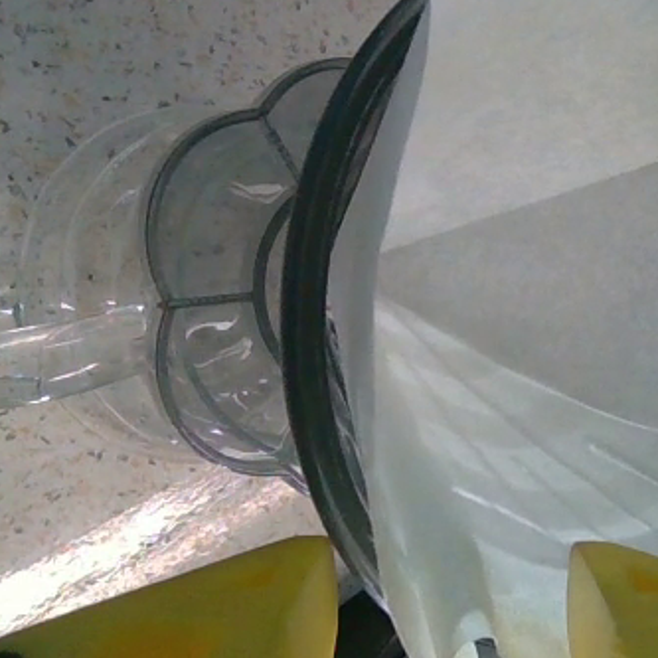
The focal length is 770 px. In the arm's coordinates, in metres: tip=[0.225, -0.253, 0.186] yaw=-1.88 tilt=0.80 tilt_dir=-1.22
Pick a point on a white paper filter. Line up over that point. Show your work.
White paper filter: at (591, 52)
Where the gripper would land: (405, 558)
Offset right in the image ≈ 0.029 m
Offset up in the image ≈ 0.070 m
Image right, in the arm's axes = (cos(yaw), sin(yaw)) = (cos(-1.88), sin(-1.88)) = (-0.304, -0.953)
Image up, in the arm's axes = (-sin(yaw), cos(yaw)) = (0.953, -0.304)
Move = offset right · image right + offset up · image up = 0.029 · (-0.304, -0.953) + 0.070 · (0.953, -0.304) = (0.058, -0.049) m
Goal = tip + move = (0.225, -0.253) + (0.058, -0.049) = (0.283, -0.302) m
Distance to move = √(0.058² + (-0.049)²) = 0.076 m
Already lined up (within 0.02 m)? 0.076 ≥ 0.02, so no
